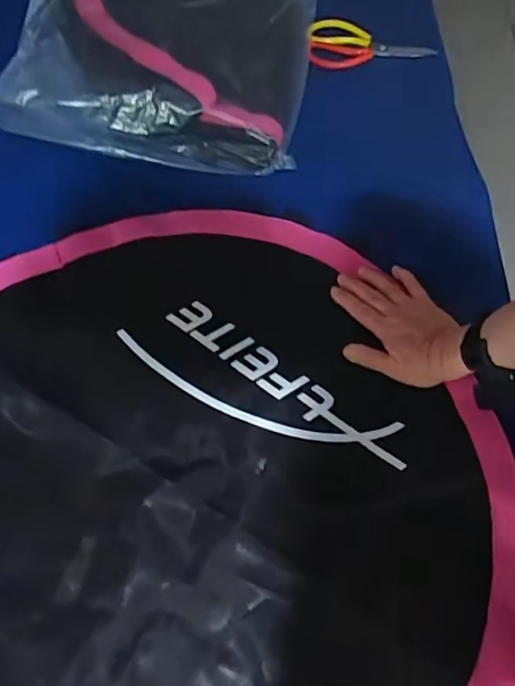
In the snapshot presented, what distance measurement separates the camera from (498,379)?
1.754 ft

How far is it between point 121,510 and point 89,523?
0.04m

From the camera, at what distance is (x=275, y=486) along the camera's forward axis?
56.7 cm

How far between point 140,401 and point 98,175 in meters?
0.35

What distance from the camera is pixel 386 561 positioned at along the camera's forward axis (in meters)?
0.53

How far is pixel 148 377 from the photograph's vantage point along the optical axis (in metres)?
0.61

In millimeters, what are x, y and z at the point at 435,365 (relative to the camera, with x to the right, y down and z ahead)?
(200, 25, 573)

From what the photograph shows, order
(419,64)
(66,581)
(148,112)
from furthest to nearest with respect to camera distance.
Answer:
(419,64), (148,112), (66,581)

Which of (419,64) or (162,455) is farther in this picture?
(419,64)

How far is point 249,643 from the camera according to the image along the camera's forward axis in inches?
20.10

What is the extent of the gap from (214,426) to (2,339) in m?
0.26

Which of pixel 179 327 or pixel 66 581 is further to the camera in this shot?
pixel 179 327

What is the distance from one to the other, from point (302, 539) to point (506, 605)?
0.21 metres

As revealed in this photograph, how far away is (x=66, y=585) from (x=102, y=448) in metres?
0.14

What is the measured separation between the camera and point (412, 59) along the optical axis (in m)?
0.83

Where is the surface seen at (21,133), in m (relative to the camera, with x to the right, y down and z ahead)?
(-0.309, -0.274, 0.695)

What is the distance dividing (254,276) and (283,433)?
0.21 m

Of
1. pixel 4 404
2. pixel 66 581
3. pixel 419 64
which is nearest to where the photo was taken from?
pixel 66 581

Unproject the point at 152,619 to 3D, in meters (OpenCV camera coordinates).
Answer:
(-0.104, 0.275, 0.520)

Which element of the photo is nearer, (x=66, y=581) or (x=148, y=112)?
(x=66, y=581)

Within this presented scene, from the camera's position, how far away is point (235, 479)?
565 mm

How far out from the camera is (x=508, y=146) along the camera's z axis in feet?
5.01

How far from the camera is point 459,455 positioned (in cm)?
56.7
